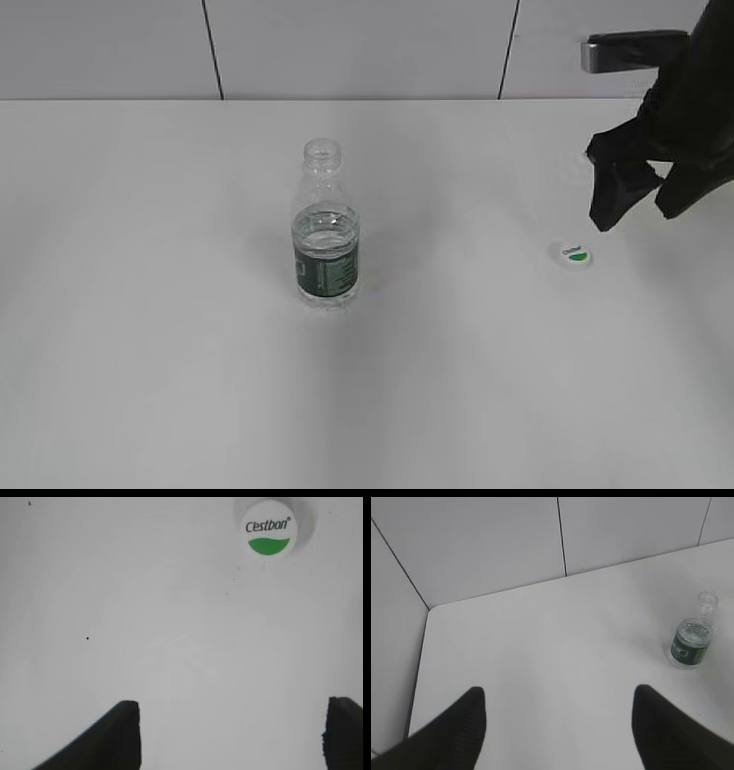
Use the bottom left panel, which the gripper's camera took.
The cap at [269, 527] lies to the gripper's right.
The along-axis distance from the fingertips to the cap at [269, 527] works out to 9 centimeters.
For pointing at the cap at [269, 527], the required shift in the wrist image is up.
